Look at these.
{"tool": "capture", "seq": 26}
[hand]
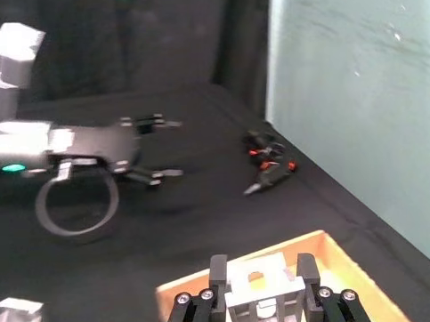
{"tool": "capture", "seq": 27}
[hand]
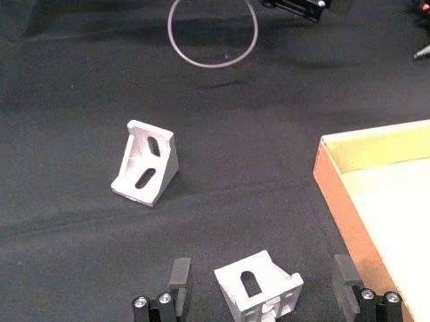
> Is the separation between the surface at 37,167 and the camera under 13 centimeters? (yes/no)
No
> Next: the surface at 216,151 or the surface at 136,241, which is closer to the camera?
surface at 136,241
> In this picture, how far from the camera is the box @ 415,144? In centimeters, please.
26.3
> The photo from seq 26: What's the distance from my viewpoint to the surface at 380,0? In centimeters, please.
72.5
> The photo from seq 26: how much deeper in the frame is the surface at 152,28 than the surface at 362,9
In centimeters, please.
12.3
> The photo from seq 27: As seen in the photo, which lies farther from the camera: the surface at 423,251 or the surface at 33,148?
surface at 33,148
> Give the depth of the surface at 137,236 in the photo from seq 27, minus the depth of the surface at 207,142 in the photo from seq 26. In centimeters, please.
-41.0
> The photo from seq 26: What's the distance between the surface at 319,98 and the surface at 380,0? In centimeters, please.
31.3
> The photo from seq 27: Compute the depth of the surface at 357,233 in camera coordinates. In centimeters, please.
21.0
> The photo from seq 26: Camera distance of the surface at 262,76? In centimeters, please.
110.4
